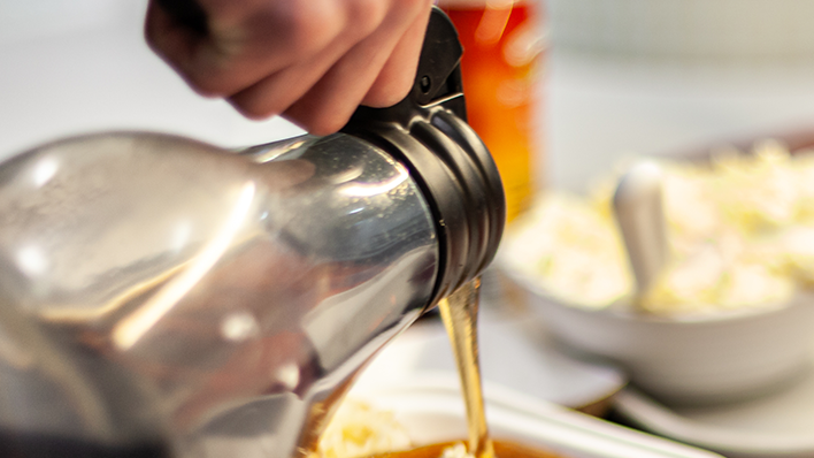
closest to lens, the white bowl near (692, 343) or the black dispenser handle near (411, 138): black dispenser handle
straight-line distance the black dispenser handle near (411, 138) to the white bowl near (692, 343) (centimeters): 28.0
